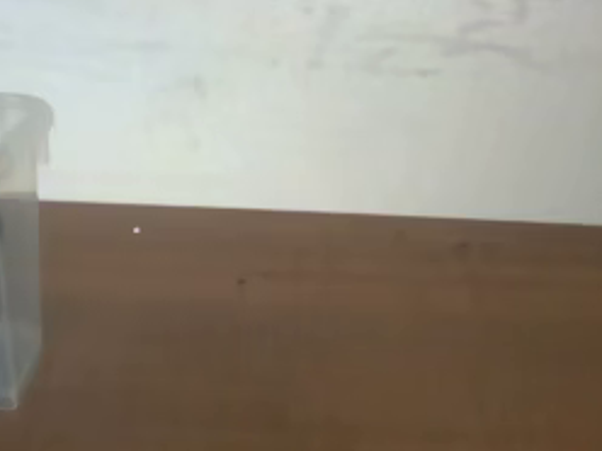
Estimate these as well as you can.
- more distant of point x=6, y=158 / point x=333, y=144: point x=333, y=144
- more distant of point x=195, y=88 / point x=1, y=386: point x=195, y=88
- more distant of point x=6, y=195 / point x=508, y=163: point x=508, y=163
